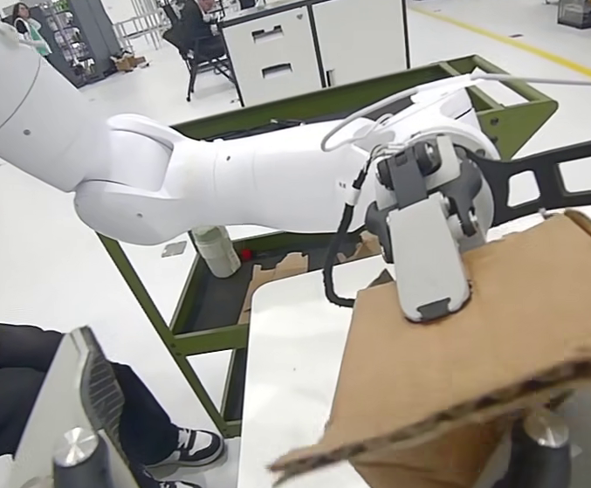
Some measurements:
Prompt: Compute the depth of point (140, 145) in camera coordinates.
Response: 41.1 centimetres.

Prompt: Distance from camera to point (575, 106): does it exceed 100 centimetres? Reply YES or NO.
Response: YES.

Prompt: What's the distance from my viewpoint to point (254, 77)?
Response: 169.5 centimetres.

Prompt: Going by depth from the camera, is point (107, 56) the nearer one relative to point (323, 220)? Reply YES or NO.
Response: NO.

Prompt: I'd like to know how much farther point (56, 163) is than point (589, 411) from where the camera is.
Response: 30.3 centimetres.

